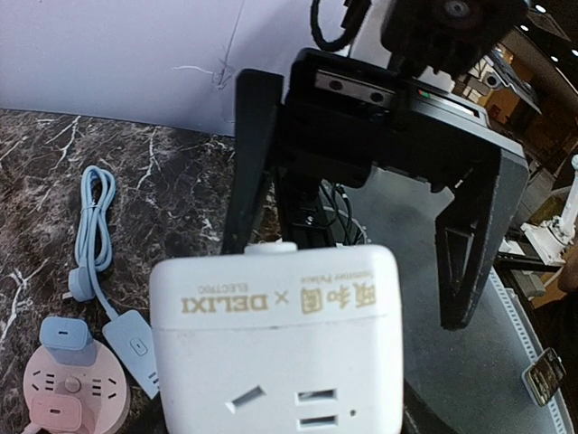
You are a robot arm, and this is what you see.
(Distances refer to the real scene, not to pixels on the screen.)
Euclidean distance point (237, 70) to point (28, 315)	56.9 centimetres
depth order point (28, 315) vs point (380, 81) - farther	point (28, 315)
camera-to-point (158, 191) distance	44.3 centimetres
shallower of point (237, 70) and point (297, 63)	point (297, 63)
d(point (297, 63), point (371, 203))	50.2 centimetres
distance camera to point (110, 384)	21.3 centimetres
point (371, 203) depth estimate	59.8 centimetres
